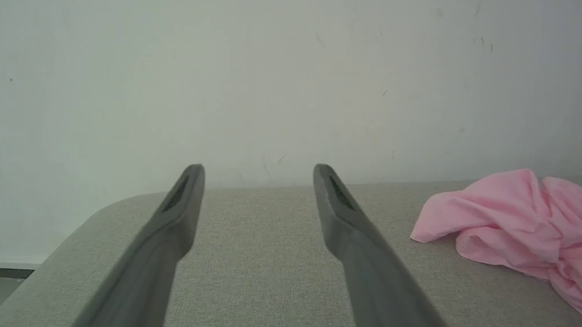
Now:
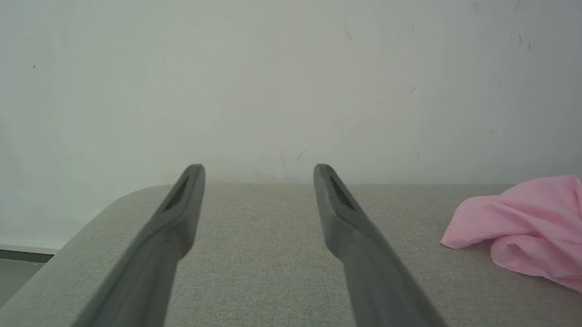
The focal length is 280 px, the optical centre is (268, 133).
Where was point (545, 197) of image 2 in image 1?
[502, 190]
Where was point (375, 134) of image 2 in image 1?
[352, 136]
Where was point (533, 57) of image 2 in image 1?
[496, 59]
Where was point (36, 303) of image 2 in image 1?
[17, 317]
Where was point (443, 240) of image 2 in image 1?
[412, 235]
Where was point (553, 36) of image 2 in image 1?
[513, 38]
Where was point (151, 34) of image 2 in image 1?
[129, 44]
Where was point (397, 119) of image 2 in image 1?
[372, 121]
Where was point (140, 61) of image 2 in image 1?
[119, 71]
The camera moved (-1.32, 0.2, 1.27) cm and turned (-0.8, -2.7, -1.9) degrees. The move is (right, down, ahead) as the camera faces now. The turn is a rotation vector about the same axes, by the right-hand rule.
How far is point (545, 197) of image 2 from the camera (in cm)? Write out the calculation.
Same point in image 1: (502, 190)
Lens distortion: too large to triangulate
Depth ≈ 24.5 cm
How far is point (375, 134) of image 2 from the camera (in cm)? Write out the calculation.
Same point in image 1: (352, 136)
Lens distortion: small
Corrected for the turn = (352, 136) rotated by (0.8, 2.7, 1.9) degrees = (367, 135)
Shift in x = 367 - 375 = -8 px, too small to triangulate
Depth ≈ 54.2 cm
